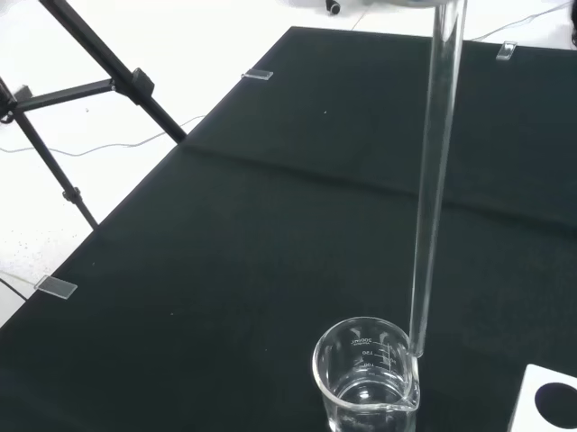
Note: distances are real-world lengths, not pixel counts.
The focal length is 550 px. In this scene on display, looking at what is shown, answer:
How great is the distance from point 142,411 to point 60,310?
159mm

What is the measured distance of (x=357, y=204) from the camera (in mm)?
605

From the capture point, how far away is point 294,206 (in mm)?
618

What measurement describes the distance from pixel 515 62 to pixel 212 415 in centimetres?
61.2

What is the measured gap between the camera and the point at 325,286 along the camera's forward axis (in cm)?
53.0

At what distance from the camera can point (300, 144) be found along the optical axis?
2.298ft

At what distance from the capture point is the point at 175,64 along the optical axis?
2427 mm

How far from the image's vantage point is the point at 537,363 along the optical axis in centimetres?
44.3

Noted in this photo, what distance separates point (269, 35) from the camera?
8.241ft

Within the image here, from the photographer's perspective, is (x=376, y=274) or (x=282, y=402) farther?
(x=376, y=274)

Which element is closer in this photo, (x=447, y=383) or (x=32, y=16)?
(x=447, y=383)

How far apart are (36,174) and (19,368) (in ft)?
5.285

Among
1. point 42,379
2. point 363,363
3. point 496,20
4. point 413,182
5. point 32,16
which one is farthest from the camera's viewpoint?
point 32,16

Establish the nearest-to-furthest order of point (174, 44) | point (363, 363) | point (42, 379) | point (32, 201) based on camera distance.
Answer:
point (363, 363) < point (42, 379) < point (32, 201) < point (174, 44)

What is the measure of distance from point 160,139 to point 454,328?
68.01 inches

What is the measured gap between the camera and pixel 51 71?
2.442 metres

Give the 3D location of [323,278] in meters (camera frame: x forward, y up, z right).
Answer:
(0.538, -0.061, 0.031)

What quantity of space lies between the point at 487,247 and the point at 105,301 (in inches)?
15.02

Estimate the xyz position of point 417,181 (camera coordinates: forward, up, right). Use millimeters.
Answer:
(618, 40, 142)

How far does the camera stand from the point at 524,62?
0.759 metres

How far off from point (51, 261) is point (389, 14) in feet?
5.831

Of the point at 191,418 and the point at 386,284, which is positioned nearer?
the point at 191,418

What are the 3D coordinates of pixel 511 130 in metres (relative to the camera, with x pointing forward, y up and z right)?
(0.659, 0.103, 0.261)
